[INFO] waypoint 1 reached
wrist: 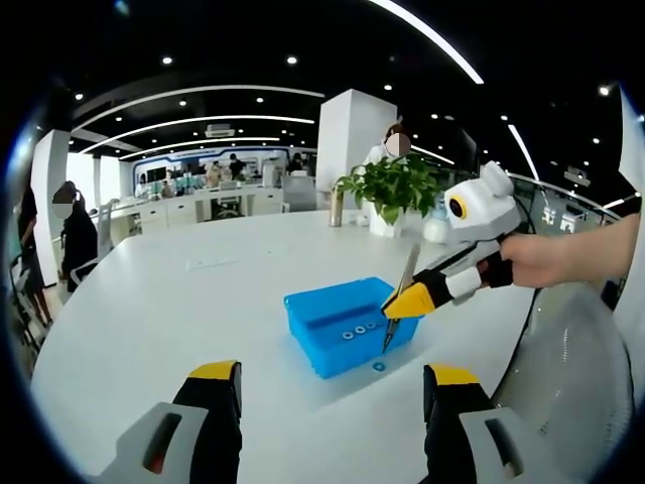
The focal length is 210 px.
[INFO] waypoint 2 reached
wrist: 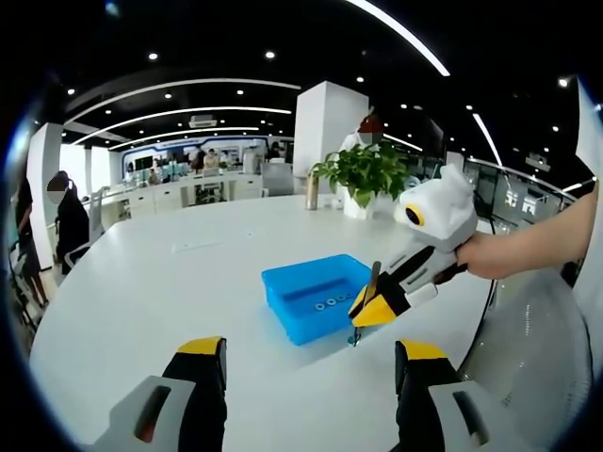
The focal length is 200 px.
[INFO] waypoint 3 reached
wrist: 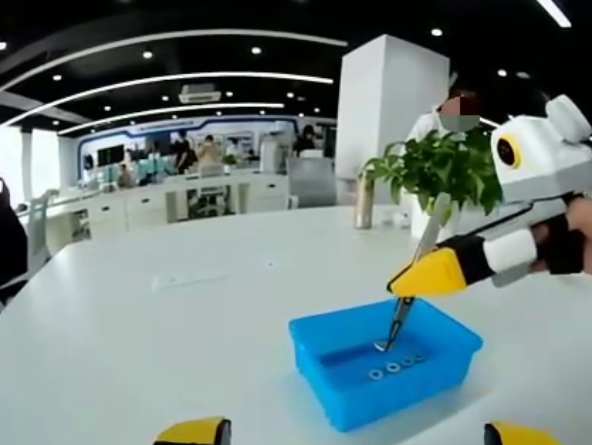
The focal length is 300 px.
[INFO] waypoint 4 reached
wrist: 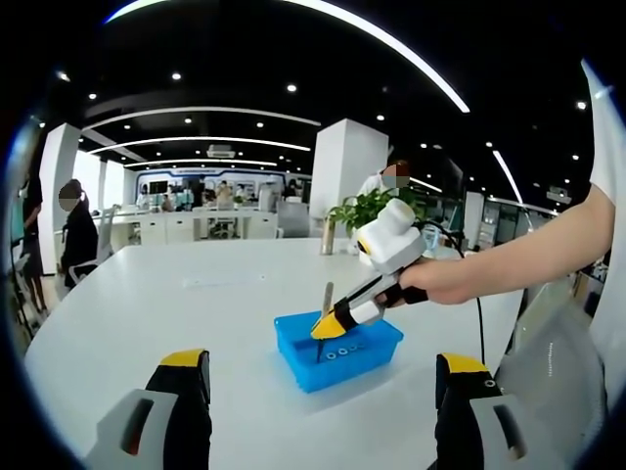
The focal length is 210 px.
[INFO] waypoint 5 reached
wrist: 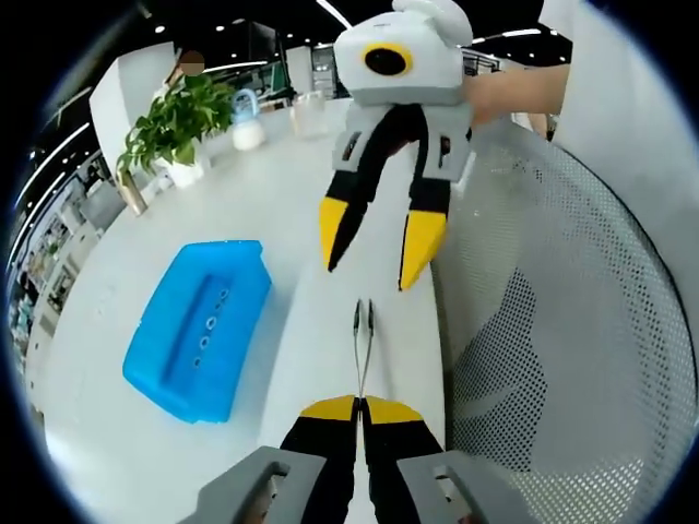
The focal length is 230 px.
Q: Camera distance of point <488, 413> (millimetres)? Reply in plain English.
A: 144 mm from the camera.
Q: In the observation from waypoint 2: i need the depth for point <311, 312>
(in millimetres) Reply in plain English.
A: Its depth is about 295 mm.
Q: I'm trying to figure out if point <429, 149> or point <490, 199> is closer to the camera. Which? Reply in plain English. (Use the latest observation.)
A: Point <429, 149> is nearer the lens.
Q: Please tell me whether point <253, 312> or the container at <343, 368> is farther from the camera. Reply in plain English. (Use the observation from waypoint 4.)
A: It would be point <253, 312>.
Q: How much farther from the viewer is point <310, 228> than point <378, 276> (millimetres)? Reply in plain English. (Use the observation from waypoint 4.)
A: I'd say 2701 mm.
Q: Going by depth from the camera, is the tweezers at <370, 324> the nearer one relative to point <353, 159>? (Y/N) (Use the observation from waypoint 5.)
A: N
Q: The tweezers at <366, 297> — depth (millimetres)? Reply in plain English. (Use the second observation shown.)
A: 210 mm.
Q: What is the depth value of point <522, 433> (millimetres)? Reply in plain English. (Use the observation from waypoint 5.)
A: Point <522, 433> sits about 113 mm away.
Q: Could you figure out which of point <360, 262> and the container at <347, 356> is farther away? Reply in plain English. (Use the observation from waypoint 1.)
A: I'd go with point <360, 262>.
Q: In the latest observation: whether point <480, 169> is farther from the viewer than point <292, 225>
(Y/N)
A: N
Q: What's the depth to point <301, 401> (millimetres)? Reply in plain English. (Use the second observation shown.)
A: Estimated at 162 mm.
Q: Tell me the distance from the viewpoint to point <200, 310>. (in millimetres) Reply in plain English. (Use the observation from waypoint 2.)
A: The camera is 274 mm from point <200, 310>.
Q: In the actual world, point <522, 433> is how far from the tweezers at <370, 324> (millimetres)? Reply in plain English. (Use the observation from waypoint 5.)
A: About 162 mm, straight-line.
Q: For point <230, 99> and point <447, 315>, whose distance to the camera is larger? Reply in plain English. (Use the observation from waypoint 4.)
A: Probably point <230, 99>.
